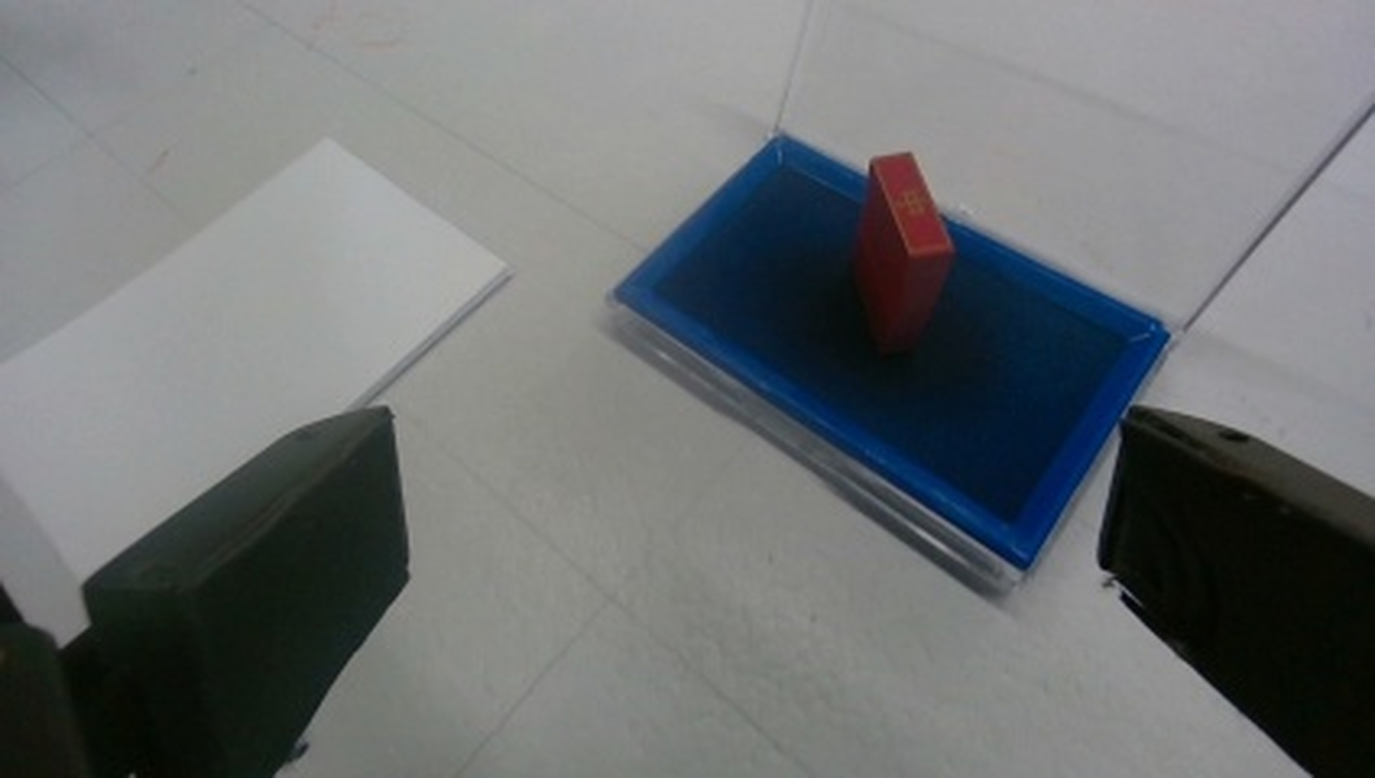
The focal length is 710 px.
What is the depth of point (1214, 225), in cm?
22.5
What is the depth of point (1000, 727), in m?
0.16
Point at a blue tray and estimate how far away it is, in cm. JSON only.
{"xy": [1065, 471], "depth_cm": 17.3}
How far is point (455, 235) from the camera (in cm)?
24.7
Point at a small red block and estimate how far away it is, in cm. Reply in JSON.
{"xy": [903, 247], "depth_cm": 15.9}
